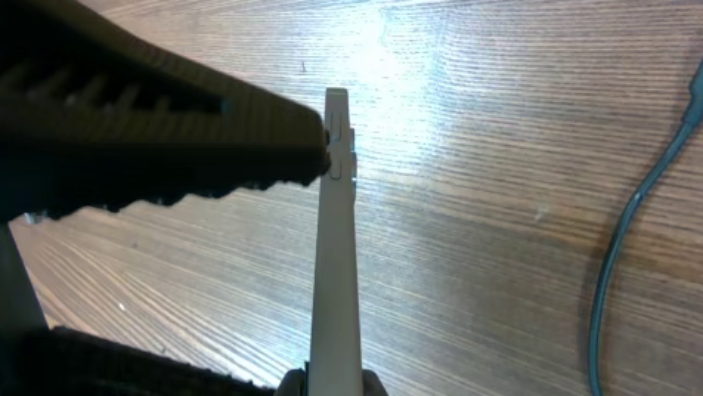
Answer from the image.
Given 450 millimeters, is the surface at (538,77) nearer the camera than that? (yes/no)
Yes.
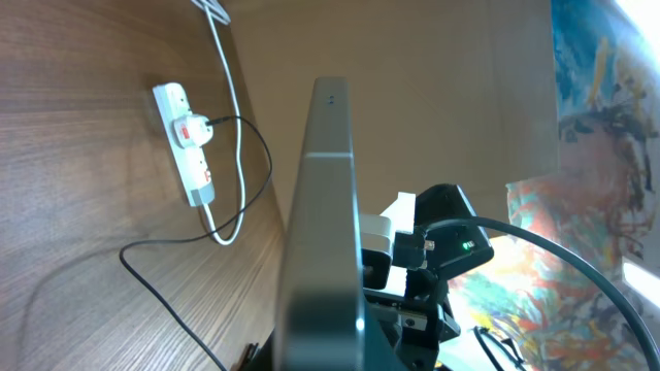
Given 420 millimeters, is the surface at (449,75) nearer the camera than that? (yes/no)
No.
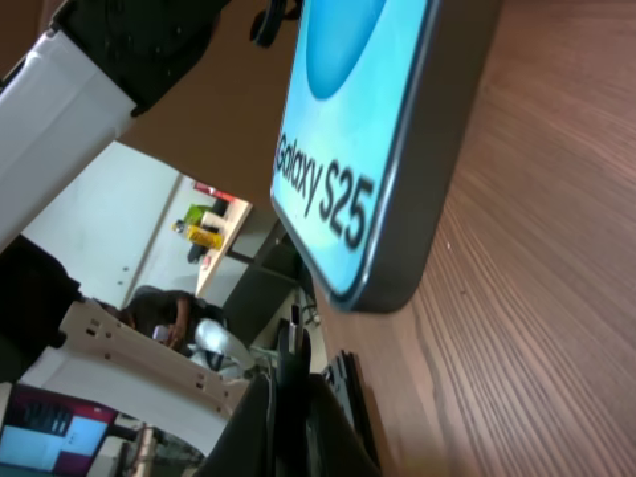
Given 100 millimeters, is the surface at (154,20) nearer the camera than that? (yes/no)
No.
